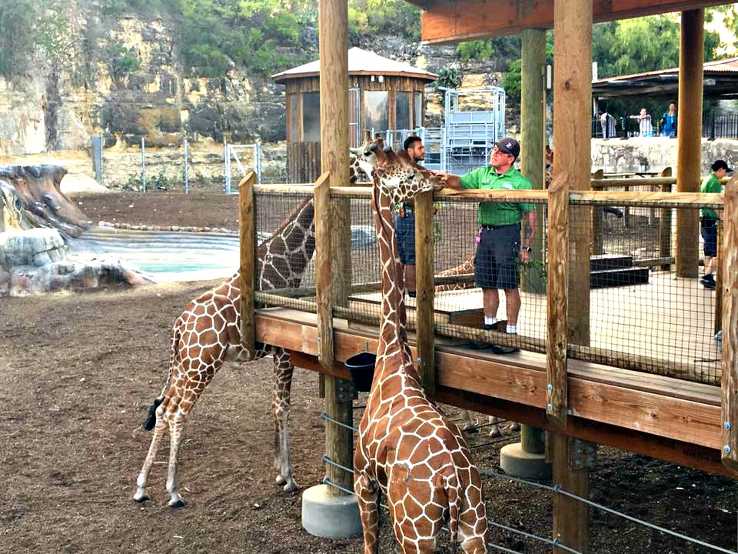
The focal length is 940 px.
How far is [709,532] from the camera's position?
6.47m

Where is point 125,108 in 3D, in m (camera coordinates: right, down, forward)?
(-8.76, -6.05, 33.75)

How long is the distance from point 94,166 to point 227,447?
25.9m

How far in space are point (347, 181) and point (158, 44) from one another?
102 ft

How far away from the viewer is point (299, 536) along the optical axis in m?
6.62

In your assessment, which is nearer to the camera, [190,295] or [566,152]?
[566,152]

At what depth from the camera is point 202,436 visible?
871 centimetres

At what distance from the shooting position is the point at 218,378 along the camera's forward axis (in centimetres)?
1068

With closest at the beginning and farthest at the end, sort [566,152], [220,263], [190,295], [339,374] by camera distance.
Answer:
[566,152] → [339,374] → [190,295] → [220,263]

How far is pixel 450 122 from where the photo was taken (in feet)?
85.2

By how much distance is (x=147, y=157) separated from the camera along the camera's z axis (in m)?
33.2

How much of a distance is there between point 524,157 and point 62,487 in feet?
14.8

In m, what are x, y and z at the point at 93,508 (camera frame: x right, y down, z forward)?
(-2.08, 1.75, 7.07)

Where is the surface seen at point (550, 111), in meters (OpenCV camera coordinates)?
(6.20, -5.65, 32.12)

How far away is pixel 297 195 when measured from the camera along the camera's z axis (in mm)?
6391

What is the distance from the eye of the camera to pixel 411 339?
18.5 ft

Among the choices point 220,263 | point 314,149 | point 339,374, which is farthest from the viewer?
point 314,149

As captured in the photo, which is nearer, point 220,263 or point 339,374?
point 339,374

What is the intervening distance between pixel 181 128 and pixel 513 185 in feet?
100

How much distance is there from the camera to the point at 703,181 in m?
10.3

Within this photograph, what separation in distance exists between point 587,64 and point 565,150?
454mm

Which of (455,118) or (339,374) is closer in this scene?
(339,374)

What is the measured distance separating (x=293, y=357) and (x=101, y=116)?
2841cm
